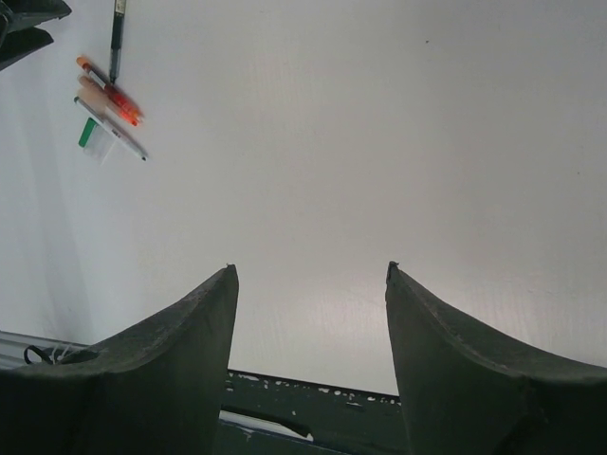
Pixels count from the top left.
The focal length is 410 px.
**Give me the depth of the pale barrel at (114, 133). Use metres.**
0.466 metres

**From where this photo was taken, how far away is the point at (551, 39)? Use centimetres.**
25.0 centimetres

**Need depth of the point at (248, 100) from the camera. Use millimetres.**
374 millimetres

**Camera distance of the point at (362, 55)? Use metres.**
0.313 metres

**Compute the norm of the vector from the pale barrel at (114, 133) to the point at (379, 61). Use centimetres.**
31.5 centimetres

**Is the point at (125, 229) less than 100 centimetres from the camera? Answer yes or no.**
yes

